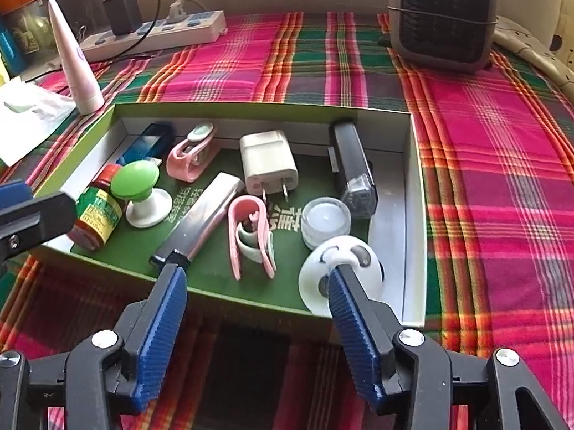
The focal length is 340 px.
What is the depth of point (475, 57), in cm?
28.5
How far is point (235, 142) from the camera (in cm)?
25.8
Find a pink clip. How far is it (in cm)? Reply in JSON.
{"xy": [190, 158], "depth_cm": 22.9}
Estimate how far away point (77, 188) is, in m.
0.24
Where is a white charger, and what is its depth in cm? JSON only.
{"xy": [267, 158], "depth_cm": 21.6}
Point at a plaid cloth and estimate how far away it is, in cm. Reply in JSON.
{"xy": [513, 181], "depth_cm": 19.9}
